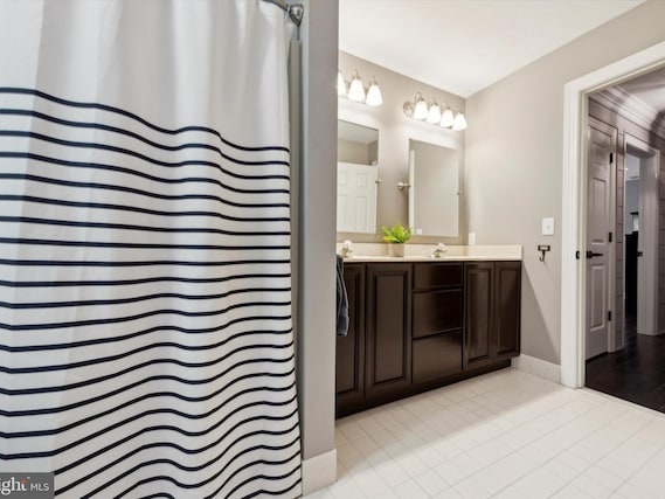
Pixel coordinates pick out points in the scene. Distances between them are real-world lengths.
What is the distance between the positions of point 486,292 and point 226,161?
1.92 m

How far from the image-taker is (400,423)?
1.60m

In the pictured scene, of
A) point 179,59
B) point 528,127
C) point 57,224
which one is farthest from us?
point 528,127

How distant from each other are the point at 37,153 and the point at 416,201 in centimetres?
222

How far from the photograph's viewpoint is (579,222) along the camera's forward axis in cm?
193

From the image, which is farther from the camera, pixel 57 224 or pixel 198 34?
pixel 198 34

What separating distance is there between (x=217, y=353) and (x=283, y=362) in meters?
0.22

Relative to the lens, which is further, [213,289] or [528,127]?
[528,127]

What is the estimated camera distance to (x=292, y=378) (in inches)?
41.2

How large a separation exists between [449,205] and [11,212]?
8.60 feet

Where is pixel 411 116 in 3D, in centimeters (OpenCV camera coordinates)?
(66, -110, 245)

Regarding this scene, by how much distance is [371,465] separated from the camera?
1285mm

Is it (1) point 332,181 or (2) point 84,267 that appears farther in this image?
(1) point 332,181

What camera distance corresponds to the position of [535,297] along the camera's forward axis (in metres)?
2.18

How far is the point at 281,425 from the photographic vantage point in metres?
1.02

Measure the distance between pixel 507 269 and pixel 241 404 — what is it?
6.74ft

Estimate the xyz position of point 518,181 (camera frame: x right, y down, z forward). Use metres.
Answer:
(1.46, -0.53, 2.29)

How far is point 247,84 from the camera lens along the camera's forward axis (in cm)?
99

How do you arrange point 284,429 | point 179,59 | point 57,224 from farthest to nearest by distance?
point 284,429
point 179,59
point 57,224

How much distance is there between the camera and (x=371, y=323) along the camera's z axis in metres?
1.63

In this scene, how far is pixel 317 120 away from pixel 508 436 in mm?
1702

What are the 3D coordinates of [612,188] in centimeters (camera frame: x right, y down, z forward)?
(253, -55, 259)

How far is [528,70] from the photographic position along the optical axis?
2.24m
